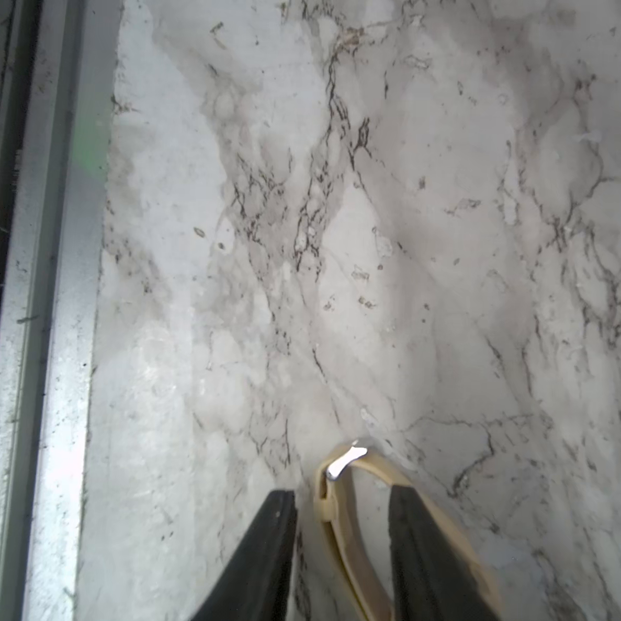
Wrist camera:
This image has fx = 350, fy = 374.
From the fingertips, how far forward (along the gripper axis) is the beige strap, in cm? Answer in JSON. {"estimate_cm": 1.4}
